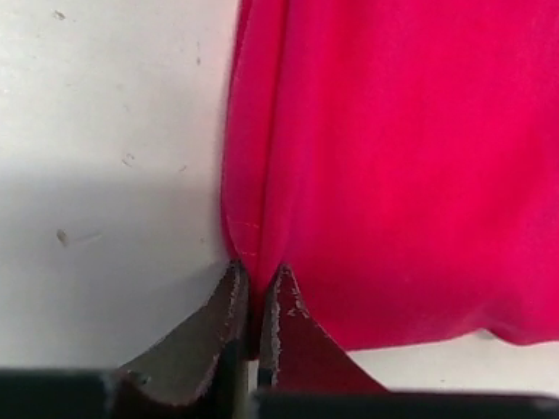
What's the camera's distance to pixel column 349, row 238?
I'd estimate 6.4 inches.
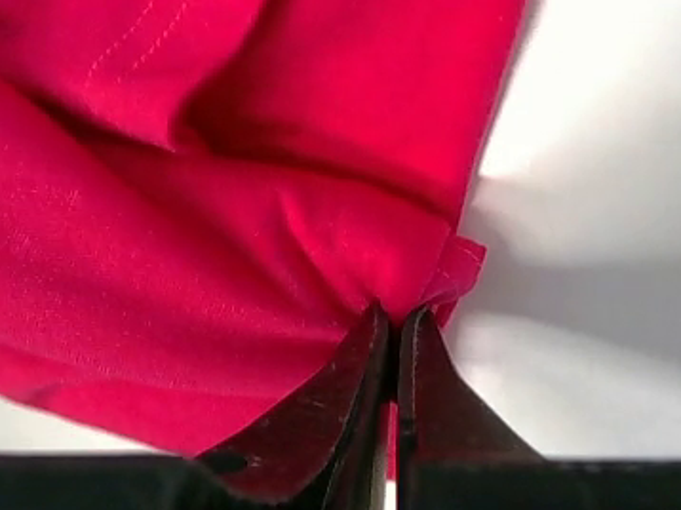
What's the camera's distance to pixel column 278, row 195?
I'd estimate 6.1 inches.
